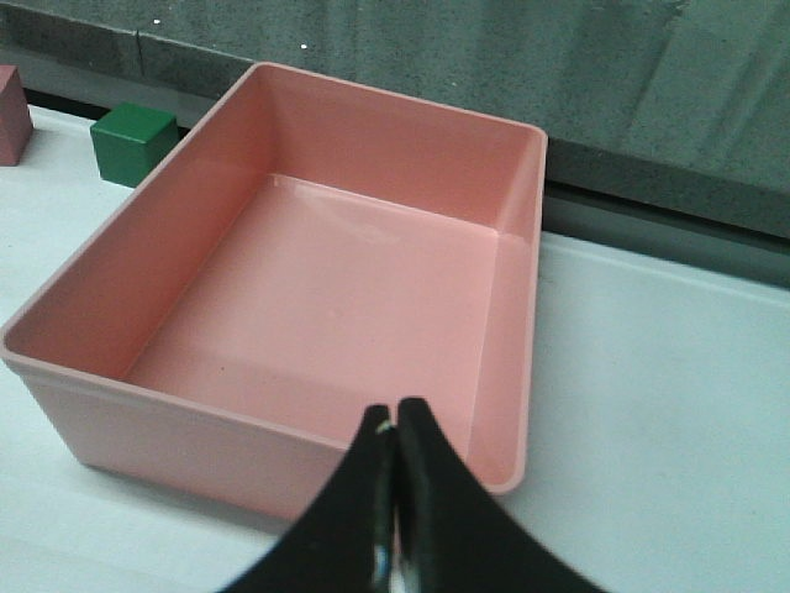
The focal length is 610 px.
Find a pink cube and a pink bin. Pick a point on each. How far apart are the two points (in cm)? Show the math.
Pink cube: pixel (20, 120), depth ≈ 51.9 cm
Pink bin: pixel (325, 258), depth ≈ 48.3 cm
Offset in the image plane ≈ 28.7 cm
Depth offset = 51.9 − 48.3 = 3.6 cm
Straight-line distance = √(offset in the image plane² + depth offset²) = √(28.7² + 3.6²) = 28.9 cm
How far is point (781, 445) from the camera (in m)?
0.42
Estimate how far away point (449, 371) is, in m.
0.42
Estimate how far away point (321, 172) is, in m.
0.54
